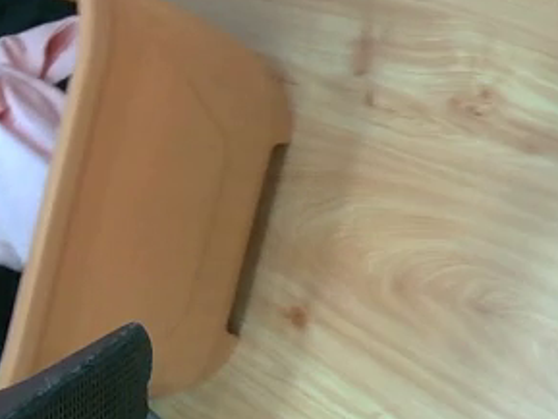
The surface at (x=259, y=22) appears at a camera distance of 53 centimetres.
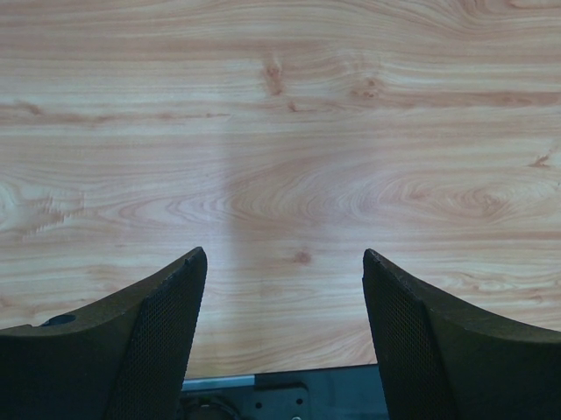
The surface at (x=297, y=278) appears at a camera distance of 33 centimetres.
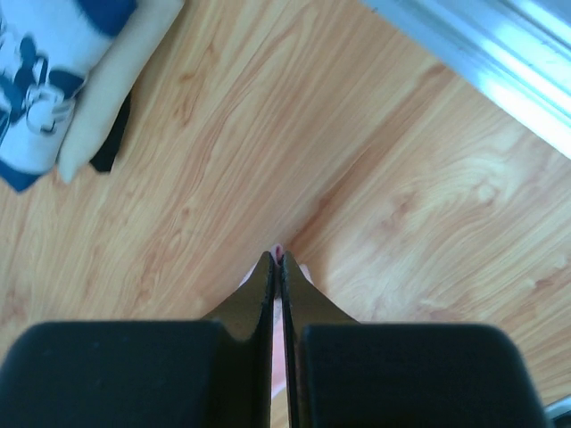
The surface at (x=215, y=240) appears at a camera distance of 38 centimetres.
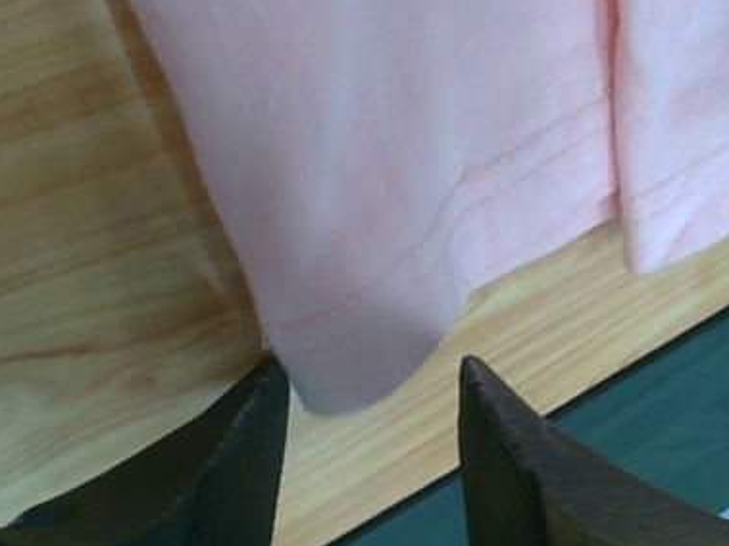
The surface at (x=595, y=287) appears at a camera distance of 19 centimetres.
